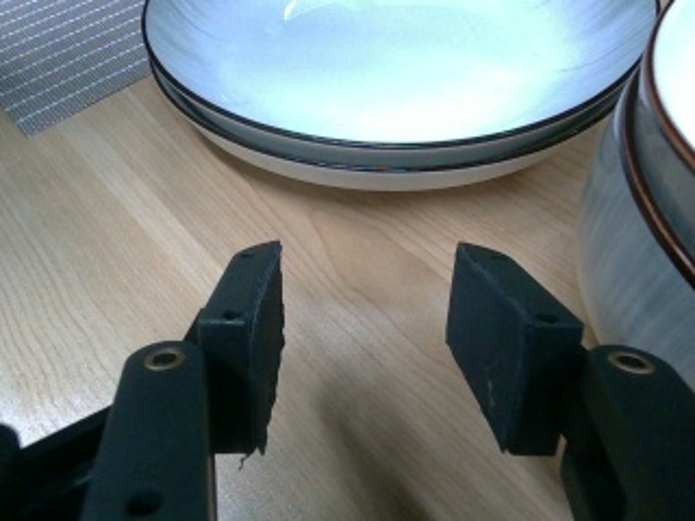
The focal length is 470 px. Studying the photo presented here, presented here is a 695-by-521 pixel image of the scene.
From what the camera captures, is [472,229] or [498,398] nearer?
[498,398]

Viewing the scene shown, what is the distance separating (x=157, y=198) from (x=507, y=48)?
0.486 ft

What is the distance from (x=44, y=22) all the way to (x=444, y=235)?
0.242m

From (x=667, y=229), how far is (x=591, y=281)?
1.10 inches

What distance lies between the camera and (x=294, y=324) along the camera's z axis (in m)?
0.137

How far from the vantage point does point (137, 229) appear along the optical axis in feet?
0.519

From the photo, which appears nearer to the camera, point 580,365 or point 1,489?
point 1,489

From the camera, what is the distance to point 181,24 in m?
0.179

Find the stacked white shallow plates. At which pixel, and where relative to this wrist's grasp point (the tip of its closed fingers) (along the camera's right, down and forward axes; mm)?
(383, 74), offset (12, -80, 75)

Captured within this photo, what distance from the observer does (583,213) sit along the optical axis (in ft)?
0.345

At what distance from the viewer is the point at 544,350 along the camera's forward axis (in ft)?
0.232

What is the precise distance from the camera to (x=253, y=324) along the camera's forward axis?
73 millimetres

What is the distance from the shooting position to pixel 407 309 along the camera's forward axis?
5.47 inches

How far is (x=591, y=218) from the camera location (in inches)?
3.87

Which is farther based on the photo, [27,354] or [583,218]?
[27,354]

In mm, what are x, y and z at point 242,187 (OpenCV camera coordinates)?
(-38, -26, 168)

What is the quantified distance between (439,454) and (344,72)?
145mm

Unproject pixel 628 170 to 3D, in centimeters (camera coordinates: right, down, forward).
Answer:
(4.7, -1.5, 8.2)

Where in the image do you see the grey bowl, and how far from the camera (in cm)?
(687, 218), 6.9 cm
